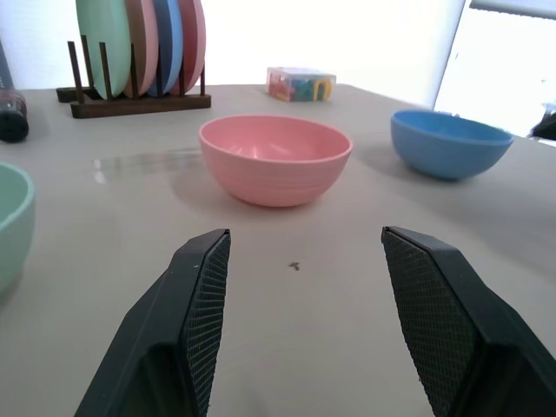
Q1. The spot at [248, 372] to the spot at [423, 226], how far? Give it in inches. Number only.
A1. 7.9

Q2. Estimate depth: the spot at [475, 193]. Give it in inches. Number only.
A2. 14.5

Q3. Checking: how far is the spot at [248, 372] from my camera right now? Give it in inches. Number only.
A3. 6.2

